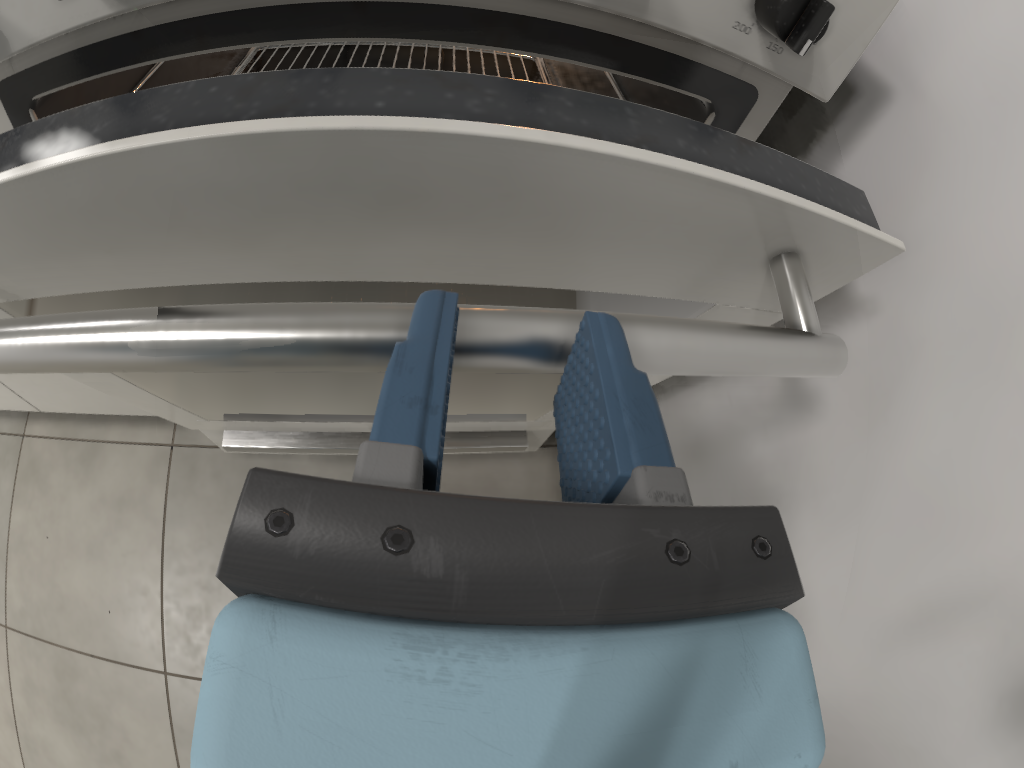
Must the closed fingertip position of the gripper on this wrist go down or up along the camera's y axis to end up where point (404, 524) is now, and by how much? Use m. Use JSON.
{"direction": "down", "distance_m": 0.029}

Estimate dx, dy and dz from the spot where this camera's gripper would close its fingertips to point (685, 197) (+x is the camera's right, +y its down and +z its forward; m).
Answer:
(0.064, -0.060, 0.019)

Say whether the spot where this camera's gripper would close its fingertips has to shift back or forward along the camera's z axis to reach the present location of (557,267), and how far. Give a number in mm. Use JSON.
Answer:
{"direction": "forward", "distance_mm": 72}

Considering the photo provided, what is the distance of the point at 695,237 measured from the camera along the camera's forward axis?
0.178 metres

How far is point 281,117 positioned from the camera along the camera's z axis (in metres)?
0.112

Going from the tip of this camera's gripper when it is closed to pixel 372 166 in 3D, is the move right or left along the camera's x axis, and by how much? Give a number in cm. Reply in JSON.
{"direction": "left", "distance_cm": 4.4}

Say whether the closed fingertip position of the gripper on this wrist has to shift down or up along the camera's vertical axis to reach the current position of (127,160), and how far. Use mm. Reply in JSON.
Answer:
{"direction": "up", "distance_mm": 63}

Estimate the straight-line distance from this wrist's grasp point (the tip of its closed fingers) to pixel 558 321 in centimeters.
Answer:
2.1

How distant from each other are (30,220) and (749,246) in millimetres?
316

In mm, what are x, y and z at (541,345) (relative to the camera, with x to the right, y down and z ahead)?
(9, -12, 139)

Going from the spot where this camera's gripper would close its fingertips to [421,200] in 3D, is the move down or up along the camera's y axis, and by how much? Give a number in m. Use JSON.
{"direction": "up", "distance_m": 0.055}

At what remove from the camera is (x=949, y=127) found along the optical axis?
16.7cm

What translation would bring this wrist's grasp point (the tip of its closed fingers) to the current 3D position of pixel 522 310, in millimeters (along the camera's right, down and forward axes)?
(4, -14, 11)

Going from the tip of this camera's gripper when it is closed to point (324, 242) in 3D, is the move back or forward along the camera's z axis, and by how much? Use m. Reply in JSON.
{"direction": "forward", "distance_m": 0.035}

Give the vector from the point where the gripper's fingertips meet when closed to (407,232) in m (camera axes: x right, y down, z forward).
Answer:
(-0.040, -0.050, 0.036)

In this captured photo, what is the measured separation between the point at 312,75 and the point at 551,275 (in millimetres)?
137

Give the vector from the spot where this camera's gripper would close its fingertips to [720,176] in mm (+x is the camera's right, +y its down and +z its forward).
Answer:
(75, -65, 8)

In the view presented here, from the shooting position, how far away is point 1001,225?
0.485 feet

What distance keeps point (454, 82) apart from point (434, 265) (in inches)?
3.26

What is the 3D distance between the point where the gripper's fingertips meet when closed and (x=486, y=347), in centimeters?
0.9
